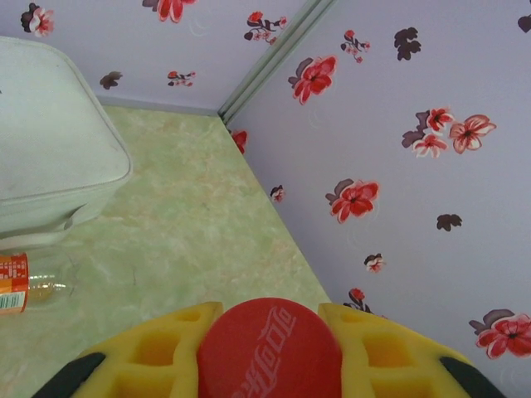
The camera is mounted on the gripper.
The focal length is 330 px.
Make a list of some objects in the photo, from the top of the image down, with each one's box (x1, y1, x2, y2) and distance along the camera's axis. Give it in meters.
- white case: [0, 37, 132, 250], 0.343 m
- clear plastic bottle: [0, 247, 77, 314], 0.296 m

